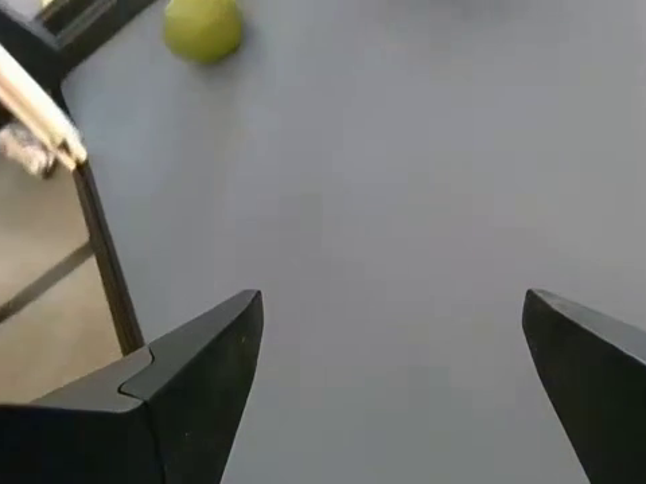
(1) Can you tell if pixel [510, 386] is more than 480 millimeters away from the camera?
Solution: No.
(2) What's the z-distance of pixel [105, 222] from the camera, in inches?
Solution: Around 13.7 inches.
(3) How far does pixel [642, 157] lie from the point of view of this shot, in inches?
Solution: Around 7.9 inches.
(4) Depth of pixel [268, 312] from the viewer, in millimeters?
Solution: Around 263 millimeters.
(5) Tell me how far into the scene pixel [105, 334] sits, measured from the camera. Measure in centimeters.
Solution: Around 31.1 centimeters.
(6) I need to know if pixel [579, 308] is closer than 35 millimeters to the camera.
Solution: No.
